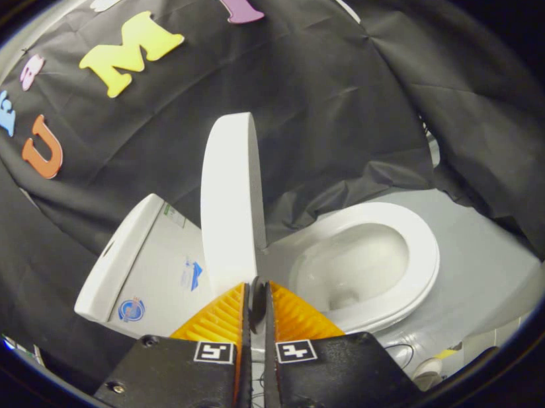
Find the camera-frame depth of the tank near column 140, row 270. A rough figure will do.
31 centimetres
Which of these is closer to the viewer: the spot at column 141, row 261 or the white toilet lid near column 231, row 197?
the white toilet lid near column 231, row 197
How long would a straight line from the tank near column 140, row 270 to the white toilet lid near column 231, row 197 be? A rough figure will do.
30 centimetres
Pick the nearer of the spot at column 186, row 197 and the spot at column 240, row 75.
the spot at column 240, row 75
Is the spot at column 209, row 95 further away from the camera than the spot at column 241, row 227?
yes
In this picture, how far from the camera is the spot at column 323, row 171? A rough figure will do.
105 centimetres
